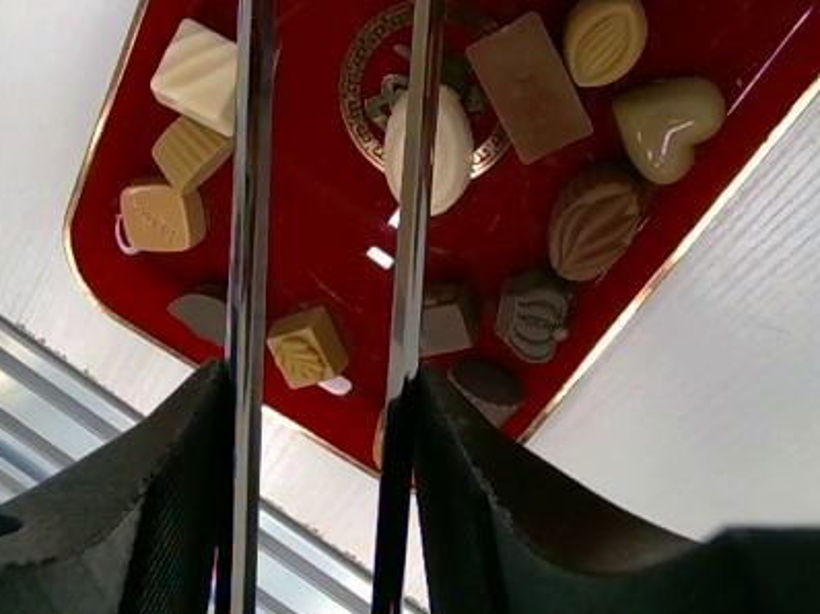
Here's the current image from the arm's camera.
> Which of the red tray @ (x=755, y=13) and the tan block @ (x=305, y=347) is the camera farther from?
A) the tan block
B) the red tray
A
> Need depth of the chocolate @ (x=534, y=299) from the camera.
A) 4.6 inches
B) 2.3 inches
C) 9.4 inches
C
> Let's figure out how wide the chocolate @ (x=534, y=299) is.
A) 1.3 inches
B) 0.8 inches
B
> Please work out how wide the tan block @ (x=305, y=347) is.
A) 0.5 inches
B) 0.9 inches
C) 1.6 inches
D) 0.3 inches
B
